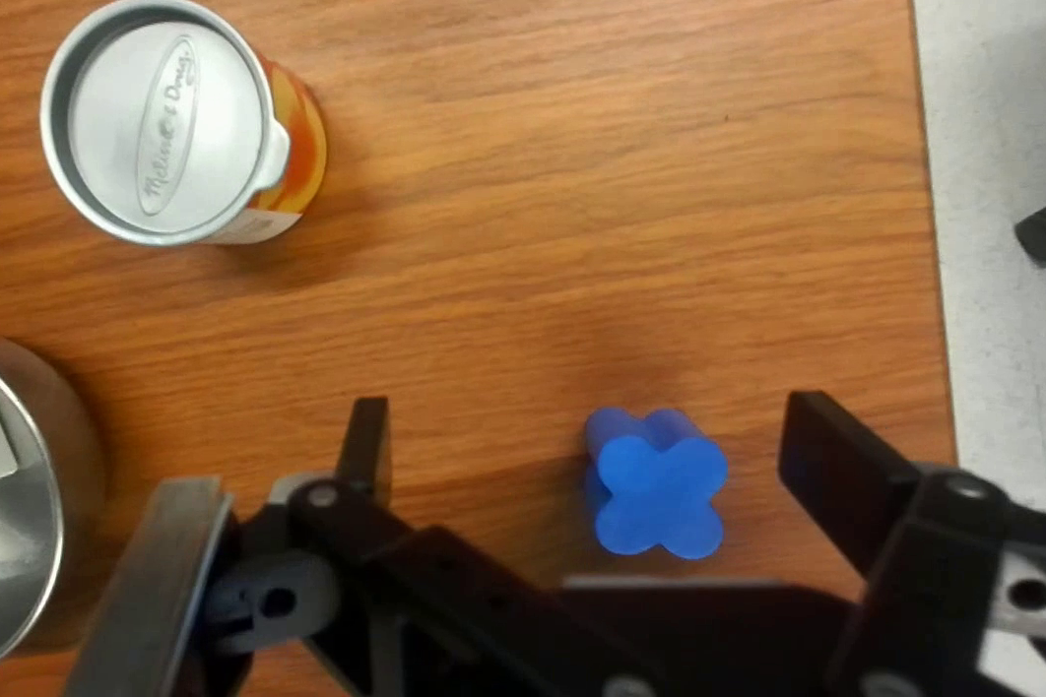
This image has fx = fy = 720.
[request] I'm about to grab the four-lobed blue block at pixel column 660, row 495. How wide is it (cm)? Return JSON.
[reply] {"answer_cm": 4.0}
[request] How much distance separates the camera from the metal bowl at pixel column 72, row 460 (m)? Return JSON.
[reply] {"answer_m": 0.229}
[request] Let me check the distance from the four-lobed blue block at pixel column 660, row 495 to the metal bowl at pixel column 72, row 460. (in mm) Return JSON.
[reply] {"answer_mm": 182}
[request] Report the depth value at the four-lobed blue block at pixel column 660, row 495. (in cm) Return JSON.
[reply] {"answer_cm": 21.2}
